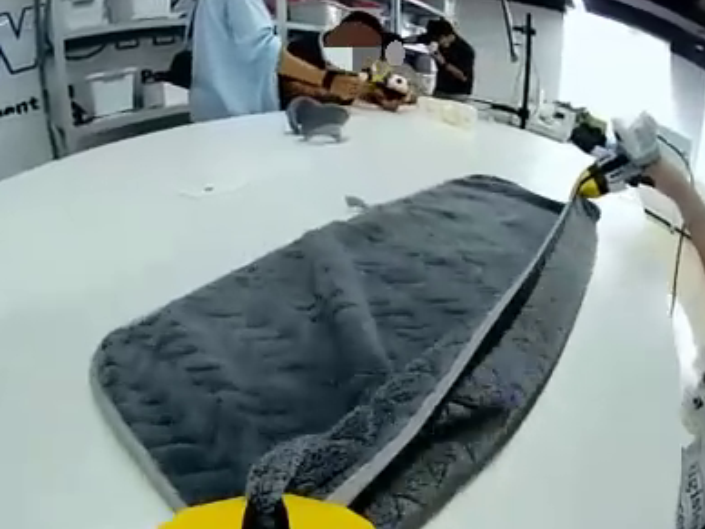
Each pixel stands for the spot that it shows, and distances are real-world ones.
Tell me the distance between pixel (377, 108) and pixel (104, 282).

142.7 centimeters.

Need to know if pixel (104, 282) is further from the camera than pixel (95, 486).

Yes.

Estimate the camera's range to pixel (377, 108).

150.4 centimeters.

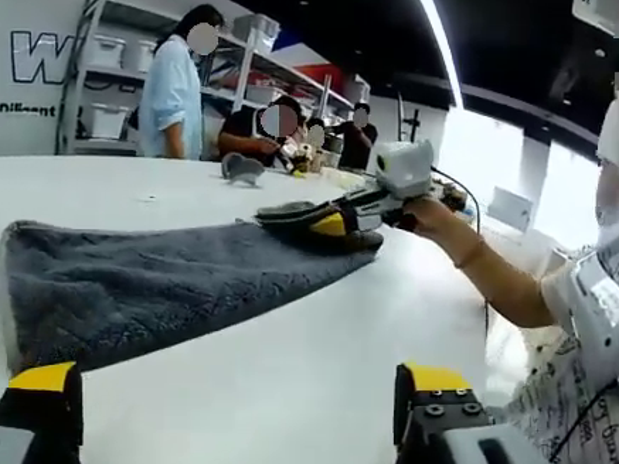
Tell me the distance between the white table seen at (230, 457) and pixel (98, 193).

53.6 centimeters.

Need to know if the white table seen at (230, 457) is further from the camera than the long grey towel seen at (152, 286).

No.

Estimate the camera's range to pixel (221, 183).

84.6 centimeters.

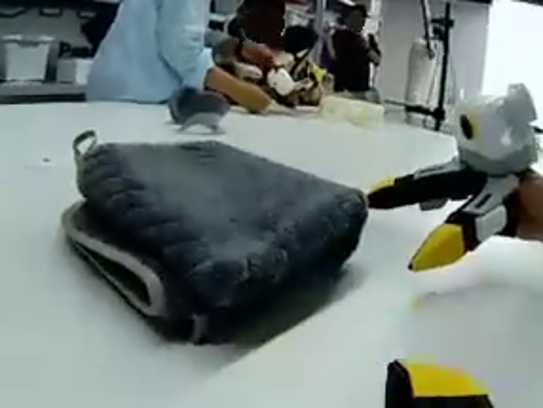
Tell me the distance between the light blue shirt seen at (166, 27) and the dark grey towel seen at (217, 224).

106.4 centimeters.

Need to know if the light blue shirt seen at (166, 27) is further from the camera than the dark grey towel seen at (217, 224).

Yes.

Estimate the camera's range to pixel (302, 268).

25.6 centimeters.

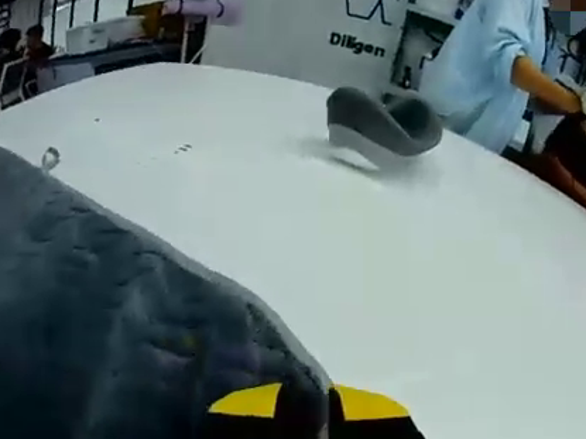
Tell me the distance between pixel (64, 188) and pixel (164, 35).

252.1 centimeters.

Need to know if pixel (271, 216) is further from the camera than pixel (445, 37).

No.

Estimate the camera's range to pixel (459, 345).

15.1 centimeters.

